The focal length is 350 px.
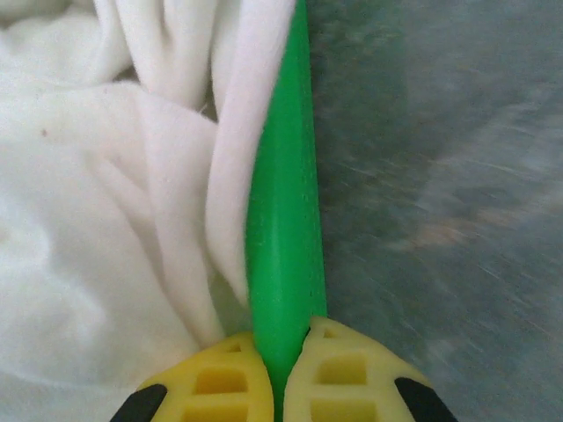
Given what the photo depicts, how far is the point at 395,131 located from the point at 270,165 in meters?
0.108

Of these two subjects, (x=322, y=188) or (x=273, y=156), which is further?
(x=322, y=188)

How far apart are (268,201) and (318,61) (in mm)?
135

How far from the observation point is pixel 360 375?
69mm

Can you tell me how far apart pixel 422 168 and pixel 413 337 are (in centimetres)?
7.9

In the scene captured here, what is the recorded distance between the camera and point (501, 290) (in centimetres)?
14.4

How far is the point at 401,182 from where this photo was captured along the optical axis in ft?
0.539

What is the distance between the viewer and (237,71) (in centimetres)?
7.6

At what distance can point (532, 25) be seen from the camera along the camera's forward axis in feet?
0.457

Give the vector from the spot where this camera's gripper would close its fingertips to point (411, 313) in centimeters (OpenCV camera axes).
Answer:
(6.2, 1.3, 6.9)

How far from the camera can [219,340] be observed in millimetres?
87

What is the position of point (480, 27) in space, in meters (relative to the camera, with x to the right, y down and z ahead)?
(0.088, -0.080, 0.148)

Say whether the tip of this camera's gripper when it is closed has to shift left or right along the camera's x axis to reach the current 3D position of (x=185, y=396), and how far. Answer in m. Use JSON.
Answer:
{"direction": "left", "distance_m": 0.017}

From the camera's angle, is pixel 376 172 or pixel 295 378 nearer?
pixel 295 378

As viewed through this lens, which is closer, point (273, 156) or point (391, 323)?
point (273, 156)

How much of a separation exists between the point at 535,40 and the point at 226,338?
0.164 metres

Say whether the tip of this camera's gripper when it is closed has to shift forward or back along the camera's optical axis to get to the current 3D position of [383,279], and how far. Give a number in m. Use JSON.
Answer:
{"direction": "forward", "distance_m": 0.075}

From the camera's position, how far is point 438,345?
0.156 m

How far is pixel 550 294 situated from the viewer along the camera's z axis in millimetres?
137

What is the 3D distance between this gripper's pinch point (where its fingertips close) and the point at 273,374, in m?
0.022

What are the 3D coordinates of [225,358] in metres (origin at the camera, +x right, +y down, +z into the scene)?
(-0.011, 0.031, 0.073)

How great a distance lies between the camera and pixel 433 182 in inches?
6.20

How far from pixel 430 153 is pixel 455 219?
3.2cm

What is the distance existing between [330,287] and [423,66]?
0.382 ft

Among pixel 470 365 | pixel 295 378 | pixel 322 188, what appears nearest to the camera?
pixel 295 378

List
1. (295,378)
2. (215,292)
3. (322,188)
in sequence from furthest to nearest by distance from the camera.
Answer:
(322,188)
(215,292)
(295,378)

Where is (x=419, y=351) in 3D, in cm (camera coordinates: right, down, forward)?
(6.6, 6.5, 16.1)
